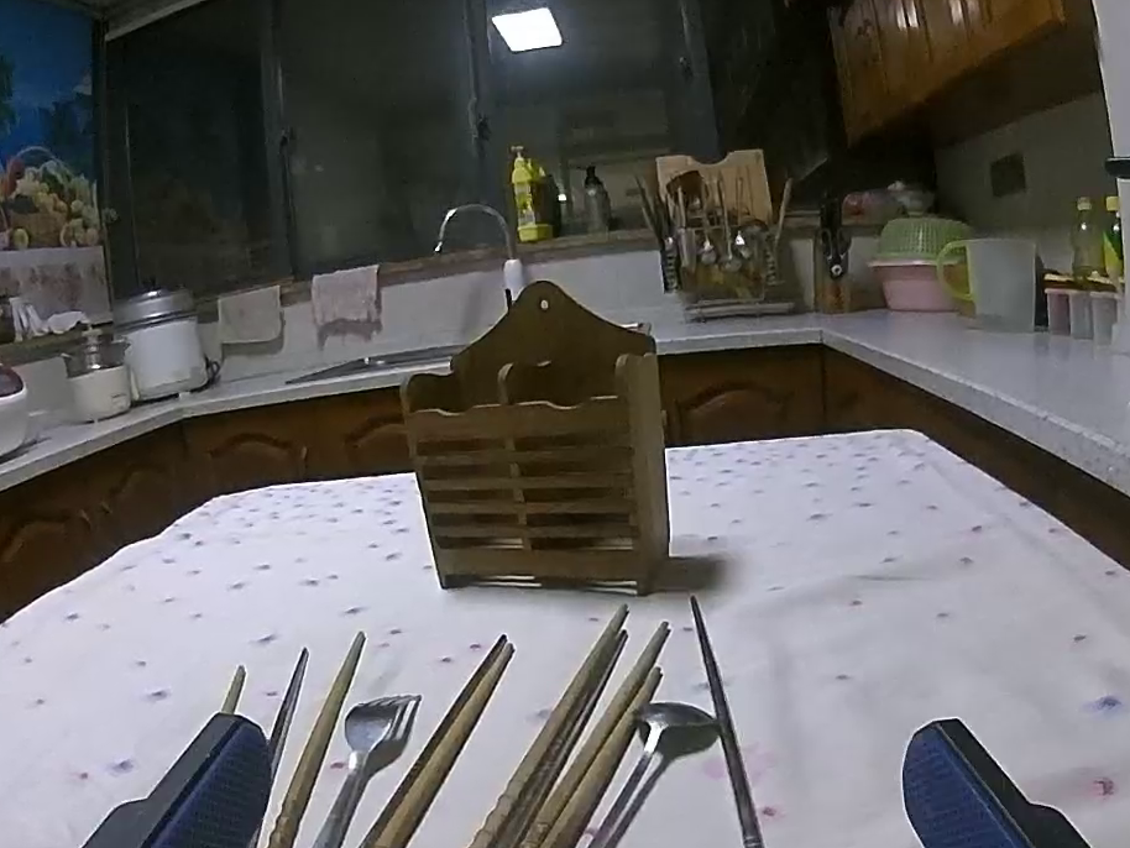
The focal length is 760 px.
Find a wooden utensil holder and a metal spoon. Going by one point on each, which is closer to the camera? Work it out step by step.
Wooden utensil holder: at (535, 448), depth ≈ 44.0 cm
Metal spoon: at (377, 726), depth ≈ 32.7 cm
Compare the depths: 32.7 < 44.0
Answer: metal spoon
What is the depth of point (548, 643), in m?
0.39
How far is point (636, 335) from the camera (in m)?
0.46
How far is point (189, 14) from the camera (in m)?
1.97
